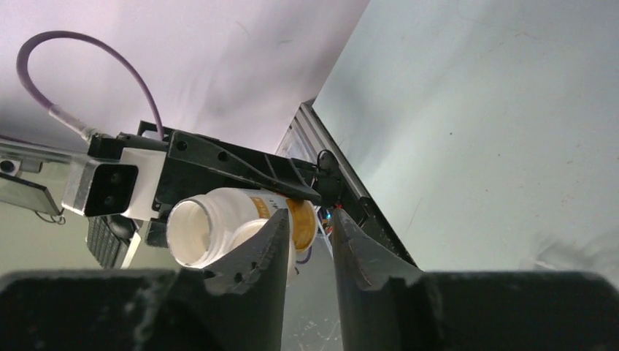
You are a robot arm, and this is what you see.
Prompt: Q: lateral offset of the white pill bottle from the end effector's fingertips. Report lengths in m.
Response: 0.05 metres to the left

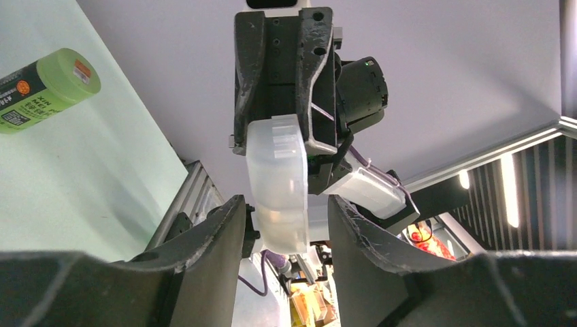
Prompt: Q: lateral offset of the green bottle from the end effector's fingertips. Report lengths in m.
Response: 0.22 metres to the left

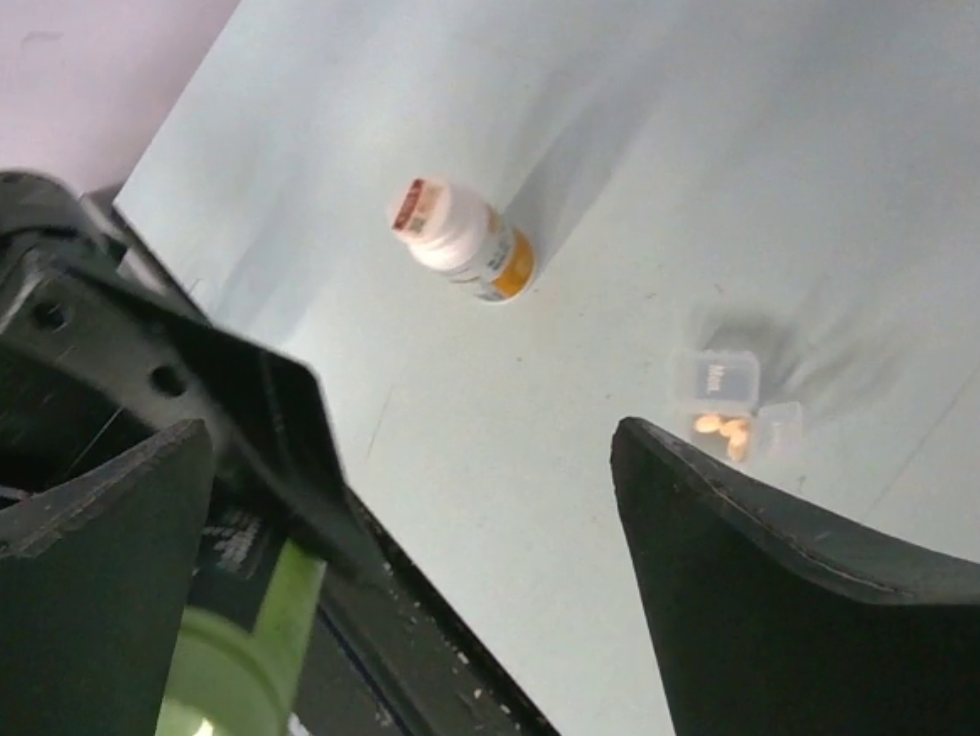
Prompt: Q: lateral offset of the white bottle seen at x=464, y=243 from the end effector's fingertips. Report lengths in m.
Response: 0.03 metres to the right

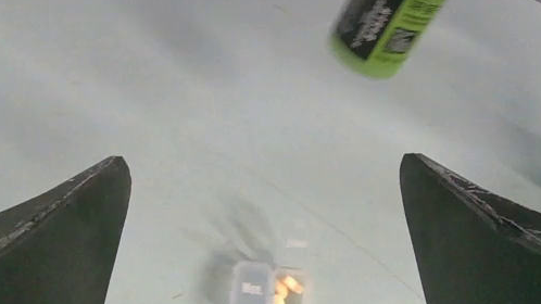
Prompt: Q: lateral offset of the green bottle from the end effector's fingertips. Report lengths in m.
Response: 0.07 metres to the right

